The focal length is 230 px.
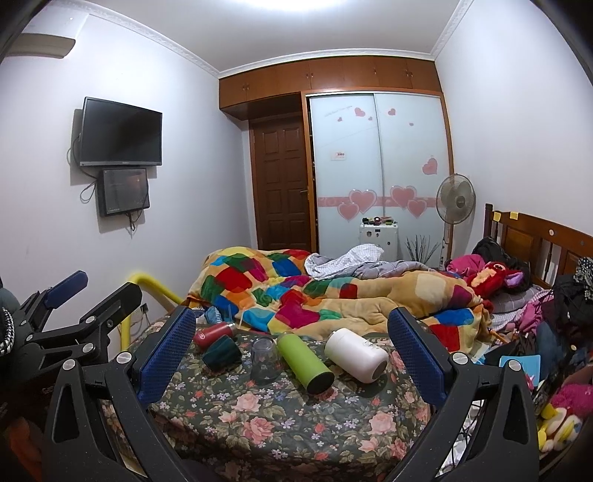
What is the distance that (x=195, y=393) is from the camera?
0.41m

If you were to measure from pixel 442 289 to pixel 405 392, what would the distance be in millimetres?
483

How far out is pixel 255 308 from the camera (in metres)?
0.92

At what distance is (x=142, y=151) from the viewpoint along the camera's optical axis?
1.26 metres

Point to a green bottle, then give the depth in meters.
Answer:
(304,362), 0.433 meters

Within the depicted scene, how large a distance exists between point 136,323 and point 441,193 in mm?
2481

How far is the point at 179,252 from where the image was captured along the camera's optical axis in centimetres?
180.6

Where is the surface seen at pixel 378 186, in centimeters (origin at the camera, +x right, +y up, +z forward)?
(88.8, 58.8, 211.8)

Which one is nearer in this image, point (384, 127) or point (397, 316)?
point (397, 316)

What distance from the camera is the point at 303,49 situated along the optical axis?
5.799ft

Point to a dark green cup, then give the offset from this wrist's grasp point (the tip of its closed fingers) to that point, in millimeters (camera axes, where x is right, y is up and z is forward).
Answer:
(222, 352), offset (-159, -217, 355)

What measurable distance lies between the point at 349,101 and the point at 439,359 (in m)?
2.50

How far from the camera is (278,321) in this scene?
31.53 inches

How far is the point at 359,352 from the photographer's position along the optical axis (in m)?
0.41

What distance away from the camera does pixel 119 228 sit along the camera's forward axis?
1.19 m

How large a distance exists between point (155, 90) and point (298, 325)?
77.80 inches

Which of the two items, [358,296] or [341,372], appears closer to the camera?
[341,372]

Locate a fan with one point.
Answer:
(455, 202)

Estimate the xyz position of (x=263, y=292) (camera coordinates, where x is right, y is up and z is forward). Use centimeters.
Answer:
(-12.1, -22.3, 107.3)

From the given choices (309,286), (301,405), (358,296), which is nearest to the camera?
(301,405)

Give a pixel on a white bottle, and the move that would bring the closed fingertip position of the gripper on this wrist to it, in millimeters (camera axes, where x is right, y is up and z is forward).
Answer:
(355, 354), offset (134, -185, 286)

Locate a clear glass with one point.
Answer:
[265,360]
